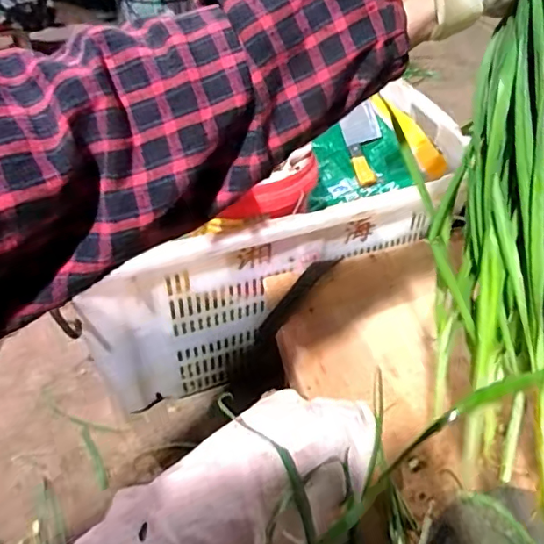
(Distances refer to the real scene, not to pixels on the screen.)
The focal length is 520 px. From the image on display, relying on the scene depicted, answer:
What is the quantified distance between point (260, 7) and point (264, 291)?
1.847 ft

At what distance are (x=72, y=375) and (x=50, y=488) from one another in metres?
0.166

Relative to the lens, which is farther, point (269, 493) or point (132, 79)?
point (269, 493)

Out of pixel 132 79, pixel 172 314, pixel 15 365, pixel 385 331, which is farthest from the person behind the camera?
pixel 15 365

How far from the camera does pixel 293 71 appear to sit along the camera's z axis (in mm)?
239

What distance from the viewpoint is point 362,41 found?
0.752ft

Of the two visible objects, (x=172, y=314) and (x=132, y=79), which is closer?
(x=132, y=79)

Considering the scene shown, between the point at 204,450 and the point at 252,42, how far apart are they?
0.402 metres

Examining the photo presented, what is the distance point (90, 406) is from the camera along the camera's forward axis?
2.963 feet

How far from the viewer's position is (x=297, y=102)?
0.243 metres

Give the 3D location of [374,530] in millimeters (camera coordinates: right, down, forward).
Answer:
(101, 234, 527)

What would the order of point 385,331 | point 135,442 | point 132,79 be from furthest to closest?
point 135,442, point 385,331, point 132,79

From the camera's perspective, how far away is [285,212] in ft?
2.280

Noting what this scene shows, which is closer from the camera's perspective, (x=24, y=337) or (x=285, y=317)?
(x=285, y=317)

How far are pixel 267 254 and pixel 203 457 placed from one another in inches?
11.06

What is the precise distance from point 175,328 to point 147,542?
1.066 feet

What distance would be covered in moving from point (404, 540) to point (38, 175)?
1.527ft

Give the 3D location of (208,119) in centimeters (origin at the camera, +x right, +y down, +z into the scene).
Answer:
(-2.8, -6.9, 23.2)

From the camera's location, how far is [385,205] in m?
0.698

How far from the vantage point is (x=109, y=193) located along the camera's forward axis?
0.769 ft

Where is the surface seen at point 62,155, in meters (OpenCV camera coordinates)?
(-0.082, -0.049, 0.221)

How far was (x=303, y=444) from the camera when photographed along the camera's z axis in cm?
50.6

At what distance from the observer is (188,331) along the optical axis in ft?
2.544
